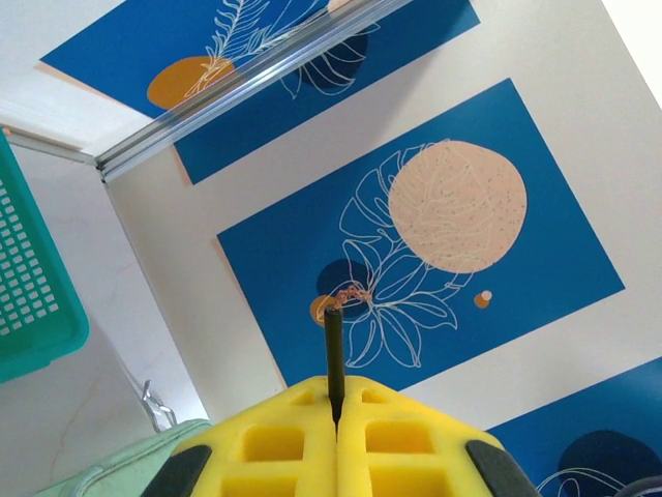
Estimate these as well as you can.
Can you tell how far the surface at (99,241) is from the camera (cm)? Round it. About 67 cm.
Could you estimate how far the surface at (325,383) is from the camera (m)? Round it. About 0.09 m.
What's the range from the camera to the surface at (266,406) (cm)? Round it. That's 8 cm.
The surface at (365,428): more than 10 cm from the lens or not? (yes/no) no
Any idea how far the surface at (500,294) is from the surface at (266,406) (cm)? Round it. approx 71 cm
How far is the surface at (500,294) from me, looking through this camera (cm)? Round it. Somewhere near 72 cm.
